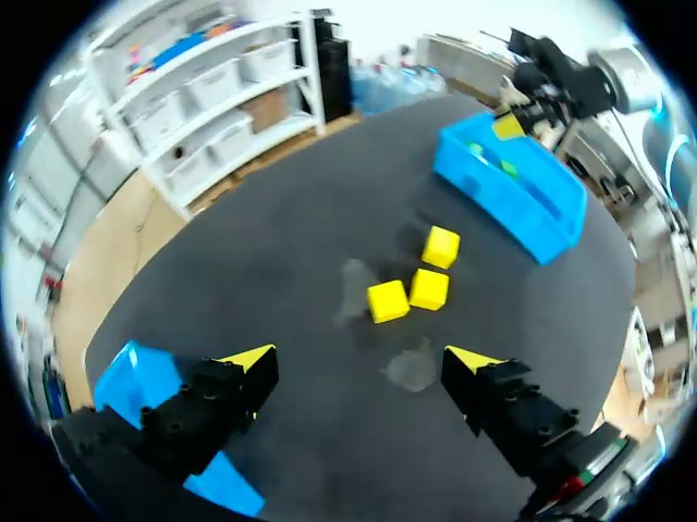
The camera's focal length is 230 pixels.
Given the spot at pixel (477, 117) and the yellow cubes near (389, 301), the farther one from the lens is the spot at pixel (477, 117).
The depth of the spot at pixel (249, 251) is 262 millimeters.
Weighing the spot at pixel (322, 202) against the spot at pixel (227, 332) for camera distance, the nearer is the spot at pixel (227, 332).
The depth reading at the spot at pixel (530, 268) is 250 millimeters.
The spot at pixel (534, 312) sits 225 millimeters from the camera.
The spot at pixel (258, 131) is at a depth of 1226 millimeters.
